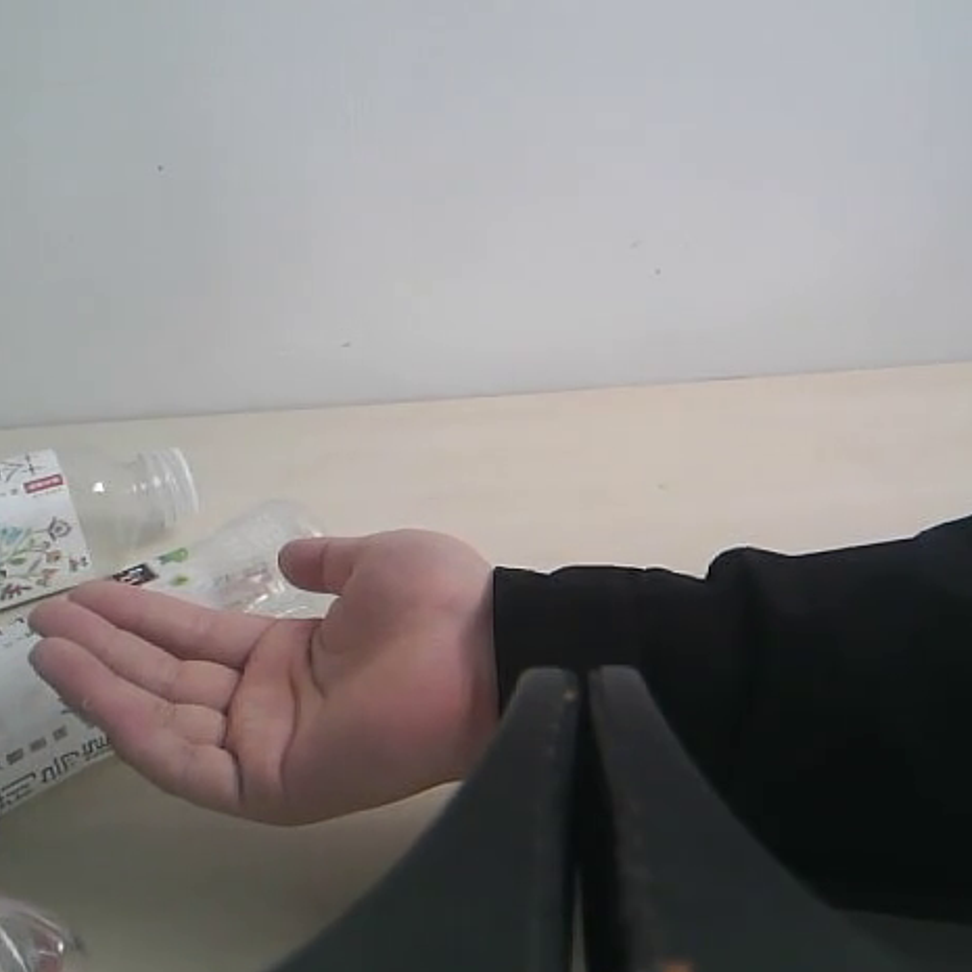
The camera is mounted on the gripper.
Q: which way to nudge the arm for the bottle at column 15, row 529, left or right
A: Left.
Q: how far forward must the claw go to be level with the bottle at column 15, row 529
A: Roughly 32.1 centimetres.
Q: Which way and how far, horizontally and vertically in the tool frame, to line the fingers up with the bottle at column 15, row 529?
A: Left by 24.3 centimetres, down by 11.7 centimetres.
